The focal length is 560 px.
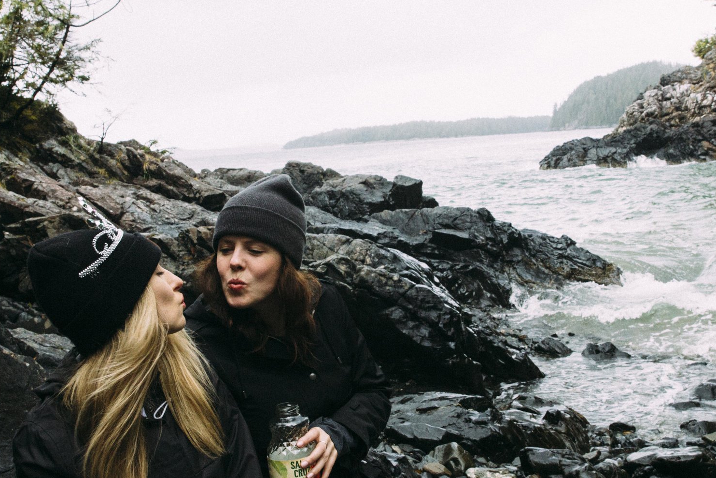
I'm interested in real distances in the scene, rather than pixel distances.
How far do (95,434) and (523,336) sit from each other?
9.38 metres

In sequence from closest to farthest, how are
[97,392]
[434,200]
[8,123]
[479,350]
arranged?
[97,392]
[479,350]
[8,123]
[434,200]

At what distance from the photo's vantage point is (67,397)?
212 cm

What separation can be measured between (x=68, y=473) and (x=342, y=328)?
5.15 feet

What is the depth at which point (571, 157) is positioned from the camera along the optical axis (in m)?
44.3

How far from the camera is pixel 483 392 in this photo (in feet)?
27.0

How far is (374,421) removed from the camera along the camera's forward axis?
299 centimetres

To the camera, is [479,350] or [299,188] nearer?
[479,350]

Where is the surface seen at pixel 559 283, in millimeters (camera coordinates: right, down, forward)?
(5166, 1122, 14521)

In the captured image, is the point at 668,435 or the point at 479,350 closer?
the point at 668,435

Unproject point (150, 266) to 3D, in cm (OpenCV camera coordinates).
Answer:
(-87, 11, 231)

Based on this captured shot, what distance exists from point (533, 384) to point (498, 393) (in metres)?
0.75

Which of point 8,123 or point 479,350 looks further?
point 8,123

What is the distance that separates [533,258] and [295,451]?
557 inches

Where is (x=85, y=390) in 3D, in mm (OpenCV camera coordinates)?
(-1039, 575, 2109)

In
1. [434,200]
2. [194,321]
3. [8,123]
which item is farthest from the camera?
[434,200]

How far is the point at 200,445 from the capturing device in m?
2.30

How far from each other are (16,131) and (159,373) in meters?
11.7

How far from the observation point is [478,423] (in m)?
6.74

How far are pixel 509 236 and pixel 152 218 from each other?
9.80m

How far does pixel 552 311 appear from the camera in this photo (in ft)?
41.9

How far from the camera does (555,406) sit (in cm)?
728

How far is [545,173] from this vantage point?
41.0 metres
